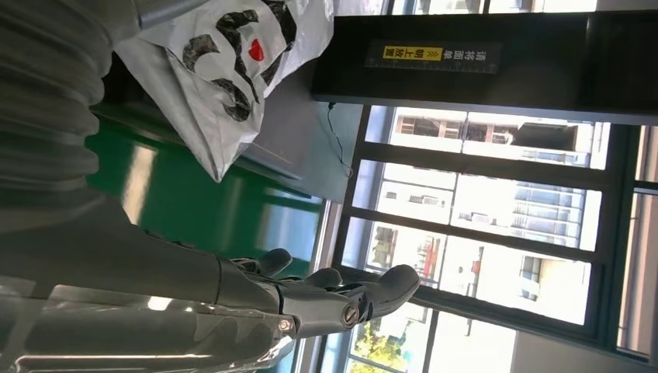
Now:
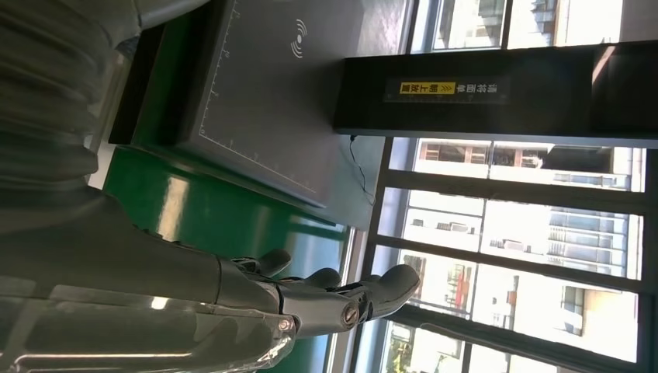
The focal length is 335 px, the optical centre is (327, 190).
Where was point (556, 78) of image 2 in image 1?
[547, 48]
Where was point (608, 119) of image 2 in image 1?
[596, 92]
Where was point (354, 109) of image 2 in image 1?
[335, 73]
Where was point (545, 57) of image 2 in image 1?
[535, 23]
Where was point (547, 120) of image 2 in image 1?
[535, 92]
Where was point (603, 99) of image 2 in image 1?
[594, 72]
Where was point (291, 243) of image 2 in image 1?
[266, 216]
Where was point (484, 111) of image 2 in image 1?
[471, 80]
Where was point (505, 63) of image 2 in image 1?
[494, 29]
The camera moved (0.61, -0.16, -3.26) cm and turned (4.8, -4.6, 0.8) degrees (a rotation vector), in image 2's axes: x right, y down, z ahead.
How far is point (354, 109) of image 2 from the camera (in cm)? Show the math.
In image 1: (335, 73)
Lens distortion: small
Without the rotation = (335, 73) rotated by (-4.8, 4.6, -0.8) degrees = (360, 103)
Shift in x = 360 − 354 = 6 px, too small to triangulate
Depth by eye ≈ 63.3 cm
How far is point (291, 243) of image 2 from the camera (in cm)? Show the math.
In image 1: (266, 216)
Lens distortion: small
Without the rotation = (266, 216) rotated by (-4.8, 4.6, -0.8) degrees = (294, 245)
Shift in x = 294 − 291 = 3 px, too small to triangulate
Depth by eye ≈ 67.3 cm
